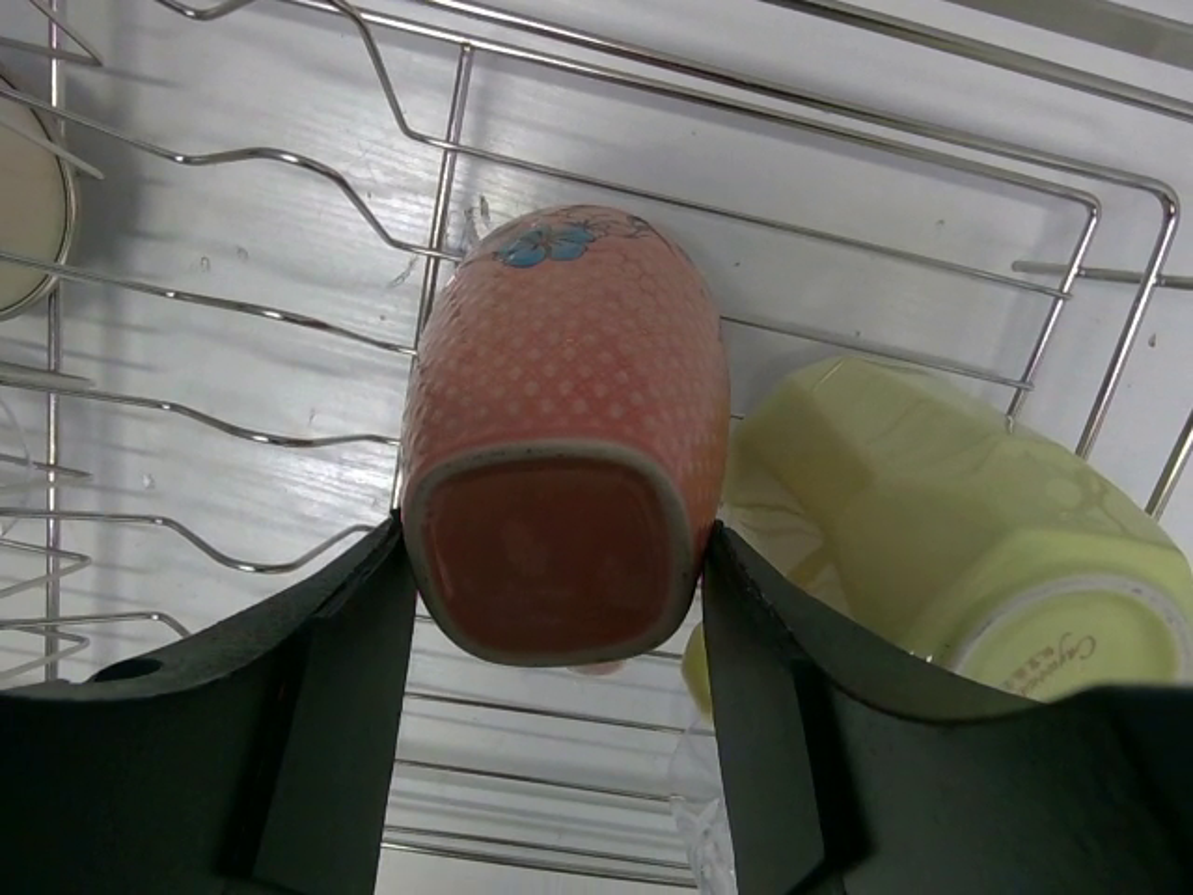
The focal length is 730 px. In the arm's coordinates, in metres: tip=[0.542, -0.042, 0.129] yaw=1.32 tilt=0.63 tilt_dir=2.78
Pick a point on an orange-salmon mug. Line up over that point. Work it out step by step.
Orange-salmon mug: at (565, 427)
Spot straight below the gripper: (564, 538)
Offset right in the image ≈ -0.001 m
Offset up in the image ≈ 0.027 m
Image right, in the arm's axes = (cos(yaw), sin(yaw)) = (cos(1.32), sin(1.32)) = (0.248, 0.969)
Image up, in the arm's axes = (-sin(yaw), cos(yaw)) = (-0.969, 0.248)
Move = offset right * image right + offset up * image up = -0.001 * (0.248, 0.969) + 0.027 * (-0.969, 0.248) = (-0.026, 0.006) m
Goal = tip + move = (0.542, -0.042) + (-0.026, 0.006) = (0.516, -0.036) m
Distance to move = sqrt((-0.026)^2 + 0.006^2) = 0.027 m
Lined up already (within 0.02 m)? 0.027 >= 0.02, so no
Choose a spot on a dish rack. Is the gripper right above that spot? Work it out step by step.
Dish rack: at (461, 88)
Spot straight below the gripper: (564, 538)
Offset right in the image ≈ -0.029 m
Offset up in the image ≈ 0.106 m
Image right, in the arm's axes = (cos(yaw), sin(yaw)) = (cos(1.32), sin(1.32)) = (0.248, 0.969)
Image up, in the arm's axes = (-sin(yaw), cos(yaw)) = (-0.969, 0.248)
Move = offset right * image right + offset up * image up = -0.029 * (0.248, 0.969) + 0.106 * (-0.969, 0.248) = (-0.110, -0.002) m
Goal = tip + move = (0.542, -0.042) + (-0.110, -0.002) = (0.432, -0.044) m
Distance to move = sqrt((-0.110)^2 + (-0.002)^2) = 0.110 m
Lined up (within 0.02 m)? 0.110 >= 0.02, so no
